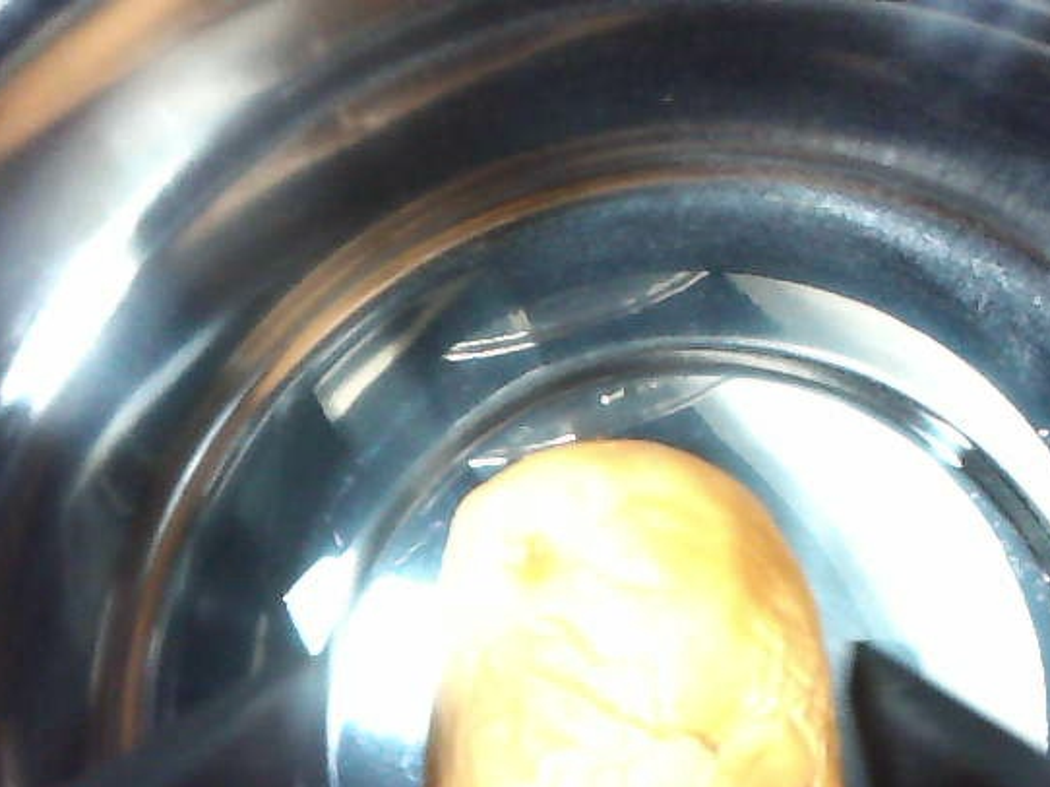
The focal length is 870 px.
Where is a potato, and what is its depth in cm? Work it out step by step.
Pixel: (636, 764)
Edges: (442, 685), (828, 685)
Span in the image = 828 - 442 = 386 px
Physical span ≈ 4.3 cm
Depth = focal length · physical span / span in the image = 870 · 4.3 / 386 = 9.7 cm
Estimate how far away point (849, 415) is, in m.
0.149
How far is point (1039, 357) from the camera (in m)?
0.130
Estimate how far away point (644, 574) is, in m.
0.096
